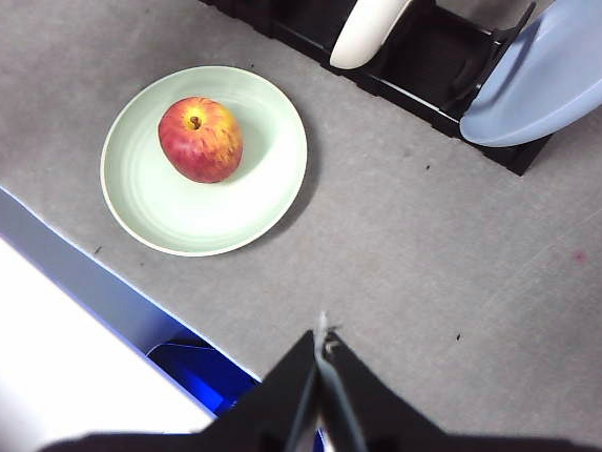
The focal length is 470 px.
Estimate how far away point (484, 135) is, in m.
0.404
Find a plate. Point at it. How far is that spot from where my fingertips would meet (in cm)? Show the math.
Where the fingertips would meet: at (321, 342), depth: about 13.4 cm
Plate: at (149, 205), depth: about 46.2 cm
Forward = object depth - fingertip depth = 46.2 - 13.4 = 32.8 cm
Right of the fingertips: about -16.7 cm
Down from the fingertips: about -7.0 cm
Straight-line distance = sqrt(forward^2 + right^2 + down^2) = sqrt(32.8^2 + (-16.7)^2 + (-7.0)^2) = 37.5 cm
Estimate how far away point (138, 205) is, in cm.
45.8
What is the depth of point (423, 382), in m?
0.410
